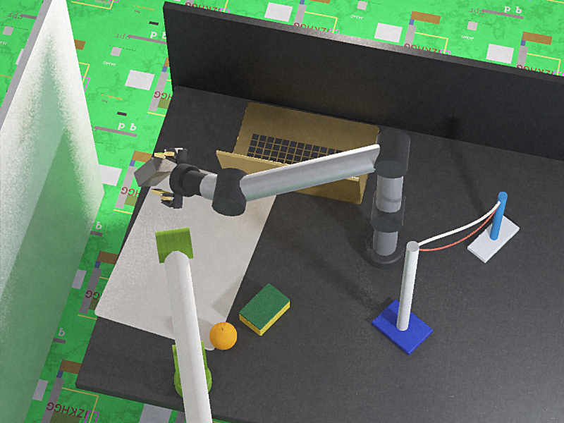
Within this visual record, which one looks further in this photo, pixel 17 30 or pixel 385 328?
pixel 17 30

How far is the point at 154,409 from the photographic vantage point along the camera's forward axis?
13.656ft

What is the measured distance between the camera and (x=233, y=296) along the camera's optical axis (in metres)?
3.60

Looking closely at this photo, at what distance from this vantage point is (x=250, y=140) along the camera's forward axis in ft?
12.48

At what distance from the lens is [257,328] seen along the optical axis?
3521 millimetres

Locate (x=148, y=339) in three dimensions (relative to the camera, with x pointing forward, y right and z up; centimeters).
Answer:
(354.5, -30.5, -29.2)

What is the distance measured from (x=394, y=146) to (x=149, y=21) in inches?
69.22

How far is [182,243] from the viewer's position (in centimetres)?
307.3

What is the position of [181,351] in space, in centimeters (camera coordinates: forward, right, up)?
(301.4, -19.5, -27.1)

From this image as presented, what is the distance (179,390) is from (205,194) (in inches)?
17.99

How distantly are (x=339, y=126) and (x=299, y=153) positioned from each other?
127 millimetres

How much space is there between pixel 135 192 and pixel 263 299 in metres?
1.06

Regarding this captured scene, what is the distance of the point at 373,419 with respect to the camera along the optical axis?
344.1cm

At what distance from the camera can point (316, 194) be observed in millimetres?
3719

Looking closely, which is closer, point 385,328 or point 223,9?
point 385,328

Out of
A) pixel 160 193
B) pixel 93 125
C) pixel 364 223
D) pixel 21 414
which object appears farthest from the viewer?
pixel 93 125

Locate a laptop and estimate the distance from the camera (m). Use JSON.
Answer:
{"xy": [298, 145], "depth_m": 3.795}

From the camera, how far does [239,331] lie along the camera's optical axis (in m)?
3.55
